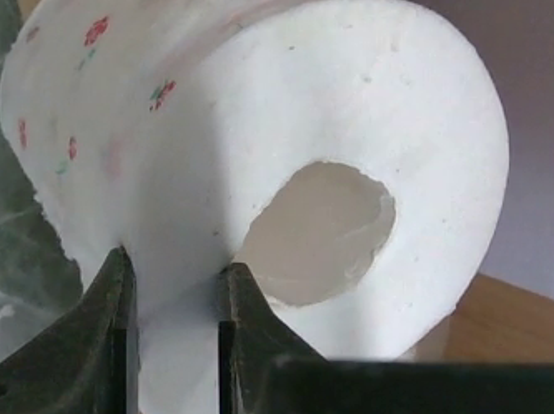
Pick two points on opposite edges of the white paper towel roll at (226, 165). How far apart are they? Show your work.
Real size ≈ 10.8 cm
Edges: (64, 246), (470, 46)
Size in the image = √((470 - 64)² + (246 - 46)²) = 453 px
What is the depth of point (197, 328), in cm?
9.9
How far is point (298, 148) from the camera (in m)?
0.131
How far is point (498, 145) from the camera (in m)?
0.156
